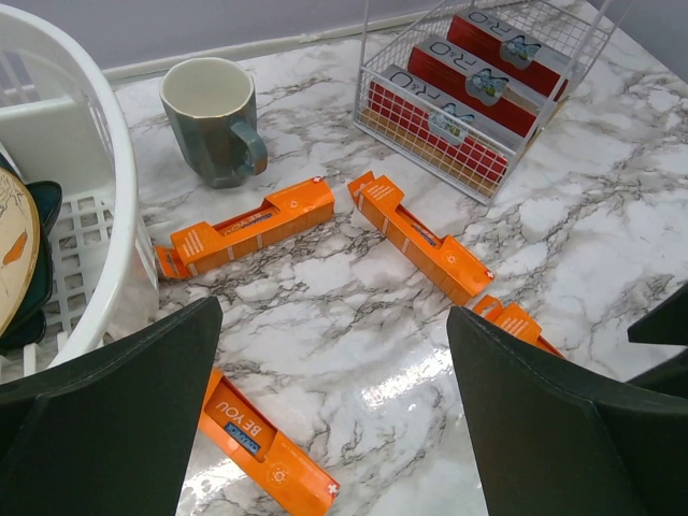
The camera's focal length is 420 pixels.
1. If this photo were mirrored side-to-side, on which side of centre would the grey-green mug be: right or left?
right
2. Pulling the orange box located at 449,266 toward the side edge of the photo it's closest to: left or right?
right
